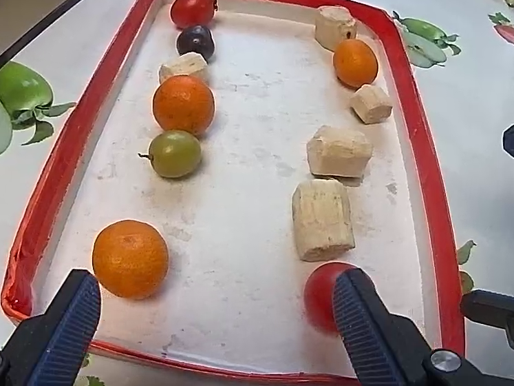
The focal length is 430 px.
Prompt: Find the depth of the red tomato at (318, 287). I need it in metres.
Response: 0.175 m

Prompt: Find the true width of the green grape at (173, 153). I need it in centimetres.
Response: 2.8 cm

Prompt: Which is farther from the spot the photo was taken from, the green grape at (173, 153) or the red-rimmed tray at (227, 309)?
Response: The green grape

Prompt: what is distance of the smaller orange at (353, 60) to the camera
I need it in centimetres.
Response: 28.1 cm

